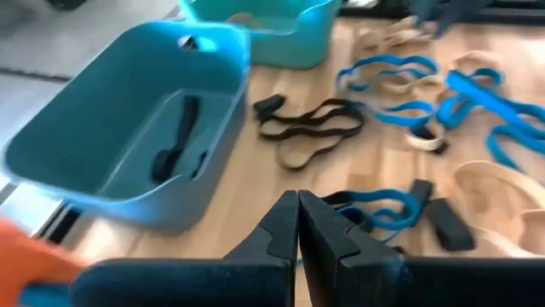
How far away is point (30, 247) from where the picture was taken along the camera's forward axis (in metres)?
0.242

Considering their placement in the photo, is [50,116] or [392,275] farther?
[50,116]

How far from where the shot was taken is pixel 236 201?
0.341 meters

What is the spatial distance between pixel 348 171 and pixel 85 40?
112.74 inches

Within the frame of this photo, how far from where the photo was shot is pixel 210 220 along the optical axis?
1.076 ft

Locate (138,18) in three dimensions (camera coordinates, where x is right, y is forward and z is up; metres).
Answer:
(-1.278, 2.570, 1.292)

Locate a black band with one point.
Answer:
(187, 120)

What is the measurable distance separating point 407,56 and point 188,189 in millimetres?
402

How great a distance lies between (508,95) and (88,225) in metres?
0.612

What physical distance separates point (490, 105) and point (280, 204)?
41.6 cm

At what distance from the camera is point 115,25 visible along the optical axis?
2518mm

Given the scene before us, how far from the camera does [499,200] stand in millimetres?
313

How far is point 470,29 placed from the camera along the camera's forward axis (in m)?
0.519

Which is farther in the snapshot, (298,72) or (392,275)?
(298,72)

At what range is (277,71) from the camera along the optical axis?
490 mm

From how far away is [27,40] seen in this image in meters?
2.450

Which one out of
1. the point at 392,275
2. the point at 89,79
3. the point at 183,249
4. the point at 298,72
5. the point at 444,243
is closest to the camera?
the point at 392,275

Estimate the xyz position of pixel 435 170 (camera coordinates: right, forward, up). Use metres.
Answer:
(0.202, 0.344, -0.019)
